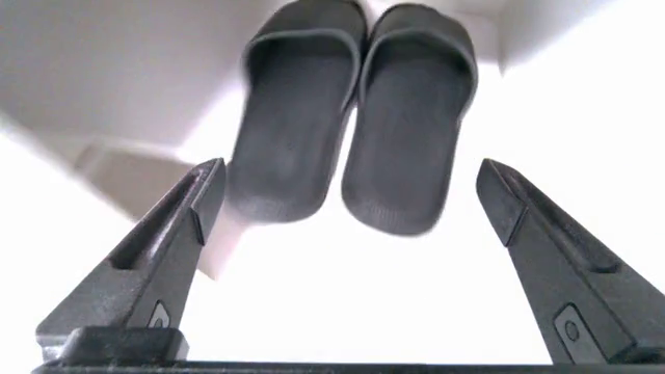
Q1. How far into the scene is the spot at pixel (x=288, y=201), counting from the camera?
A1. 7.3 in

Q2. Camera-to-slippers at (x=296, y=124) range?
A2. 7.8 in

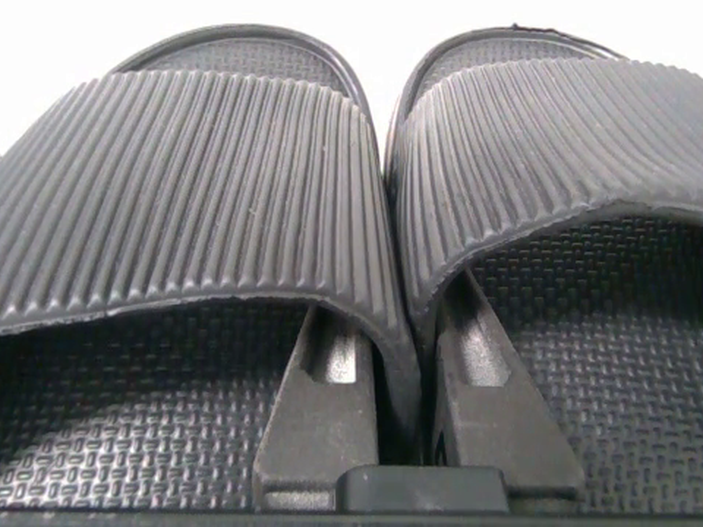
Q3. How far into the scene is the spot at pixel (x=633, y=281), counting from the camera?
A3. 5.0 in

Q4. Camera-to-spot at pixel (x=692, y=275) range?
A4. 5.1 in

